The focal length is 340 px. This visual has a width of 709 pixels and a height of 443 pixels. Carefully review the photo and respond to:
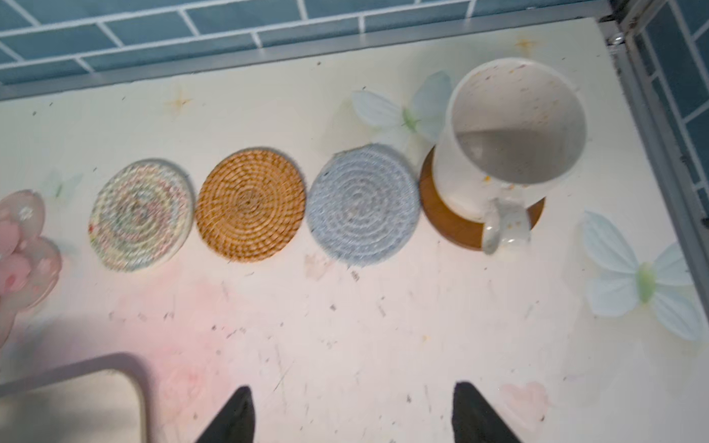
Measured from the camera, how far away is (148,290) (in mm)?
322

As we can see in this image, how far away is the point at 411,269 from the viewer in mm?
309

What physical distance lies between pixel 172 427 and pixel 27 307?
18.5cm

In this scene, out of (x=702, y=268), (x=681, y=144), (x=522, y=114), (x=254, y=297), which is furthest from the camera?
(x=681, y=144)

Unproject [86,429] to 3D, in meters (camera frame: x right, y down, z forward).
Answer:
(-0.226, 0.163, 0.291)

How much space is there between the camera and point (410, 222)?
315 millimetres

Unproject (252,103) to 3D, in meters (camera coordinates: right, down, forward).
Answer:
(-0.112, -0.121, 0.368)

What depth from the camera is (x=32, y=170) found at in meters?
0.366

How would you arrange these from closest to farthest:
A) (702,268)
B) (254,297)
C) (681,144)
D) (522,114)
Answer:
(522,114), (254,297), (702,268), (681,144)

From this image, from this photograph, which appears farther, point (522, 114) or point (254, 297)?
point (254, 297)

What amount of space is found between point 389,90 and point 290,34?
0.465 ft

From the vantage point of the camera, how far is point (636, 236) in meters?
0.302

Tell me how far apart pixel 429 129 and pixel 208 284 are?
0.255 m

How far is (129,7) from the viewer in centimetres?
34.3

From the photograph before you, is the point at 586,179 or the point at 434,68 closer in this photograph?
the point at 586,179

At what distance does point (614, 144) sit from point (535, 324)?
17.9cm

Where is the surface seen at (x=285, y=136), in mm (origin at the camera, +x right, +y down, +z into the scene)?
(-72, -83, 354)

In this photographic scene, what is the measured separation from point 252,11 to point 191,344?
0.322 meters

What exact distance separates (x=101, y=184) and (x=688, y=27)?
61.8 centimetres

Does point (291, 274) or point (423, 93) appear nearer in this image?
point (291, 274)

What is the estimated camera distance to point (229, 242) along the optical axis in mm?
323

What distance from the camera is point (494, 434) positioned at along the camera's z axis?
0.248 feet

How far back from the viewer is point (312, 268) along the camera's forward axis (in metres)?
0.316
